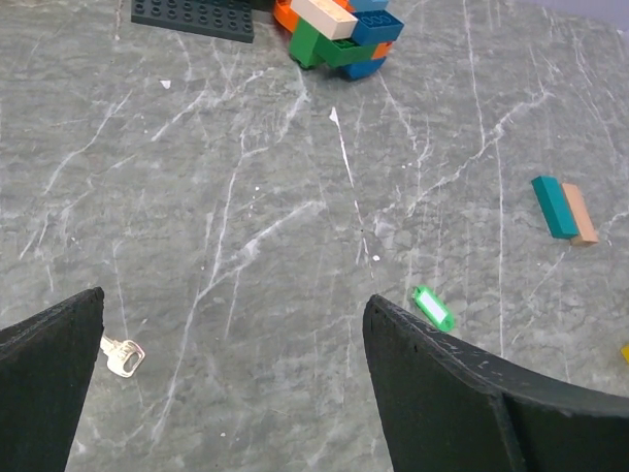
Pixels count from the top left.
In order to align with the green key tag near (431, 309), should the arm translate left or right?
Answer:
right
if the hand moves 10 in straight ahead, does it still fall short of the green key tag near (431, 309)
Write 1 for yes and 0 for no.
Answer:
0
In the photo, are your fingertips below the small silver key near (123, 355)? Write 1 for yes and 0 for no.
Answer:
0
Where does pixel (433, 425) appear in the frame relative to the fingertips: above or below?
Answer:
below
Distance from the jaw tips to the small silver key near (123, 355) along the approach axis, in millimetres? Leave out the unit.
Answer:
59
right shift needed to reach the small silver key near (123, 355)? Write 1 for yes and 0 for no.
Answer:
0
